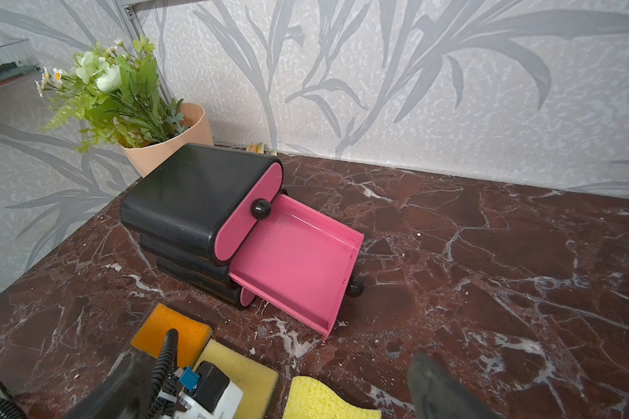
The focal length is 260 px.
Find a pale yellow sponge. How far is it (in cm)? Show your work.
Pixel: (320, 418)
Endpoints: (285, 408), (380, 416)
Apparent size = sqrt((380 - 285)^2 + (416 - 408)^2) = 95 px
True size ≈ 11.1 cm
Depth = focal length * true size / apparent size = 260 * 11.1 / 95 = 30.4 cm
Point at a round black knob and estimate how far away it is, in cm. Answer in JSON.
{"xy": [261, 205], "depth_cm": 36.2}
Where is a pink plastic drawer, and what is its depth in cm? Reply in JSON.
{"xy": [294, 259], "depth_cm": 42.0}
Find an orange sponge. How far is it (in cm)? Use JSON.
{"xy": [165, 319], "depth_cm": 43.0}
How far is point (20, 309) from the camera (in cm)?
52.4
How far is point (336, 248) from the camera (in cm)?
43.9
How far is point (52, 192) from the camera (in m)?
0.668
